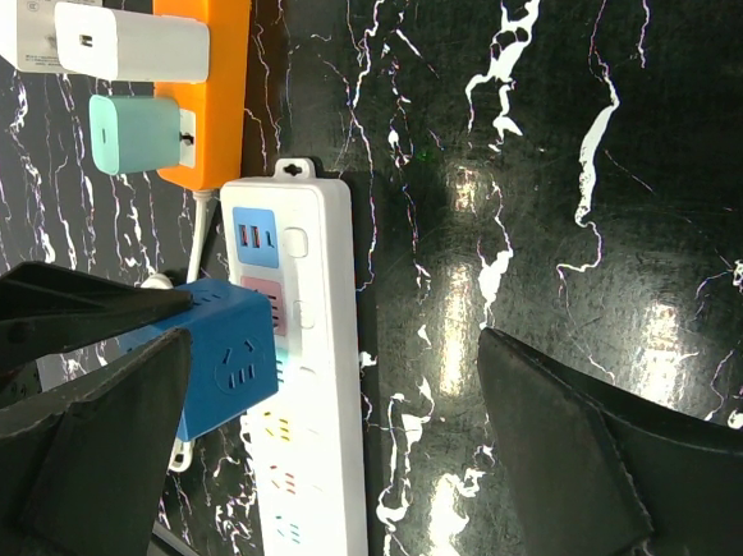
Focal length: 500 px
If this photo were printed on thin paper and held up to a light, would the white power strip look to the right or left of the mint-green adapter when seen from the front?
right
If the blue plug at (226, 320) were pushed to the left in the image, would it end up nearer the photo's centre?
no
Would the claim 'the white power strip sits to the left of the mint-green adapter from the camera's view' be accurate?
no
Were the photo printed and hung upside down on a wall, which of the white power strip or the mint-green adapter would be seen nearer the floor?
the mint-green adapter
